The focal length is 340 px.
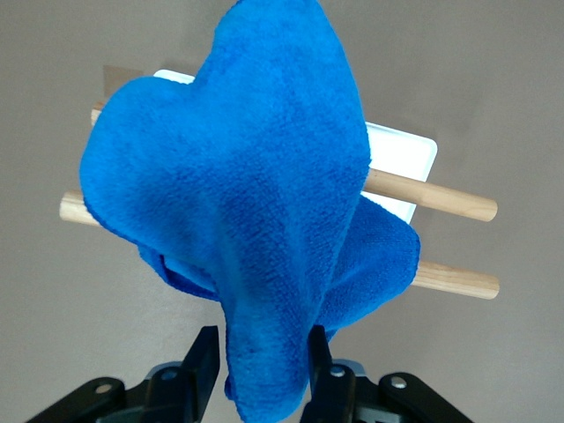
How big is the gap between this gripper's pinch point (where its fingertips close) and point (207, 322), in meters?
0.199

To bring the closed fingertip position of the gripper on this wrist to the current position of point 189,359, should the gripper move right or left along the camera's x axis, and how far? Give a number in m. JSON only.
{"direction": "left", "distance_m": 0.026}

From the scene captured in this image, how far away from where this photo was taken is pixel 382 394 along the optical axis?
0.350 feet

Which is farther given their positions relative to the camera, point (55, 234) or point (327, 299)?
point (55, 234)

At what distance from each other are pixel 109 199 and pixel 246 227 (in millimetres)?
55

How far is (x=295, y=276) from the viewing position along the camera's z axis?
126 millimetres

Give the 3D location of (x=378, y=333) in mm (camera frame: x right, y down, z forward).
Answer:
(100, 127, 365)

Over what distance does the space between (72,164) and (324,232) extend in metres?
0.250

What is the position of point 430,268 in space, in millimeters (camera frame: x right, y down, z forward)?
(83, 30, 195)

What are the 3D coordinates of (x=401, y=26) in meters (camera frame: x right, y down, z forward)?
(0.091, -0.148, 0.265)

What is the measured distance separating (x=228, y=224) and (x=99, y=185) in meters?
0.054

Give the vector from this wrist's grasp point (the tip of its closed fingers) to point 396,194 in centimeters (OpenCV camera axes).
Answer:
(7.7, -7.5, 3.9)

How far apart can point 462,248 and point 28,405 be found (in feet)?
1.584

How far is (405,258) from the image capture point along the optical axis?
180 millimetres

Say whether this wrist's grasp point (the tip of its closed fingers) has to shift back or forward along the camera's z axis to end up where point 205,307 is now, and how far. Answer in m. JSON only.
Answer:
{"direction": "forward", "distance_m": 0.175}

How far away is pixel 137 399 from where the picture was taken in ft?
0.362

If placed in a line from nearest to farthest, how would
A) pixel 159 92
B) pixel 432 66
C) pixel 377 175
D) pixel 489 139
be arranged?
pixel 159 92 < pixel 377 175 < pixel 432 66 < pixel 489 139

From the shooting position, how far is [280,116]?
12.8 cm

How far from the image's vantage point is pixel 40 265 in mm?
312

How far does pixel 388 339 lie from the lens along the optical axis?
36.8 centimetres

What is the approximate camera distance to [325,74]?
5.59 inches

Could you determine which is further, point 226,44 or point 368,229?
point 368,229

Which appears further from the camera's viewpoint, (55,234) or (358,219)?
(55,234)

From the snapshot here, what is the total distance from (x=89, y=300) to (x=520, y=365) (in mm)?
477

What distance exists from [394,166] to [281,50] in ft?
0.615

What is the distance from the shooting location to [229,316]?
0.128m

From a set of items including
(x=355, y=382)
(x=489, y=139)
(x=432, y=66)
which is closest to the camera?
(x=355, y=382)
